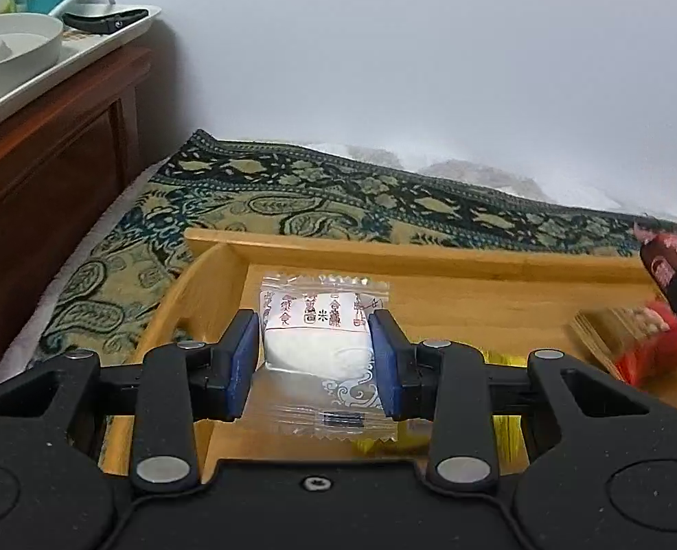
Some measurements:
**Guess how far the bamboo tray at pixel (456,256) is from the lens. A rough figure will do.**
Roughly 32 centimeters

**From where this photo was taken, how far away is point (38,172)? A rough figure will do.**
Roughly 29 centimeters

**Compute the norm of the vector from the pale tray at pixel (44,88) to the bamboo tray at pixel (456,256). A rough figure will do.**
Roughly 30 centimeters

**Tell me how far it is between point (374,217) and point (273,270). A rough figure will do.**
Roughly 11 centimeters

**Measure point (312,12) to point (554,108), straight line. A rough figure will do.**
Roughly 26 centimeters

